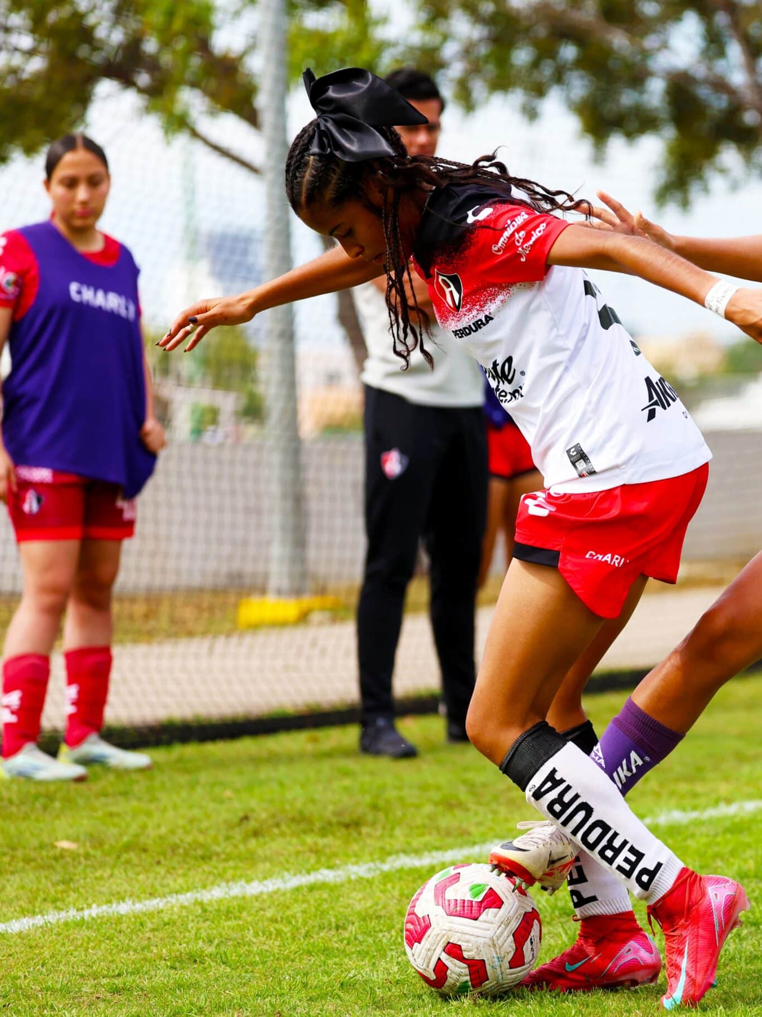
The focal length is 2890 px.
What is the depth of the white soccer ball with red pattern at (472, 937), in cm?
655.9
